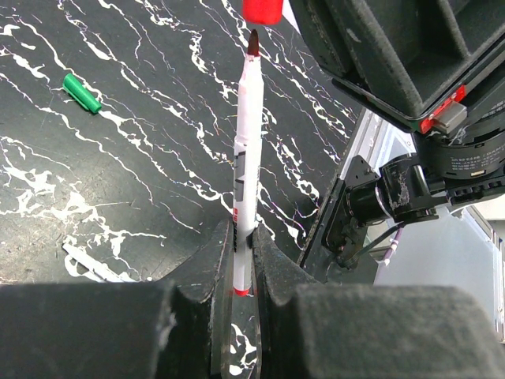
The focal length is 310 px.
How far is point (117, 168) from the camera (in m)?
0.31
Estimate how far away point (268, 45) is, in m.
0.51
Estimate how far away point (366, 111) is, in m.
0.61
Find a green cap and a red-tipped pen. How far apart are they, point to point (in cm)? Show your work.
Green cap: pixel (82, 92), depth: about 30.1 cm
Red-tipped pen: pixel (246, 150), depth: about 11.0 cm
Difference across the image: about 18.1 cm
Depth difference = 30.1 - 11.0 = 19.1 cm
Distance = sqrt(difference across the image^2 + depth difference^2) = sqrt(18.1^2 + 19.1^2) = 26.3 cm
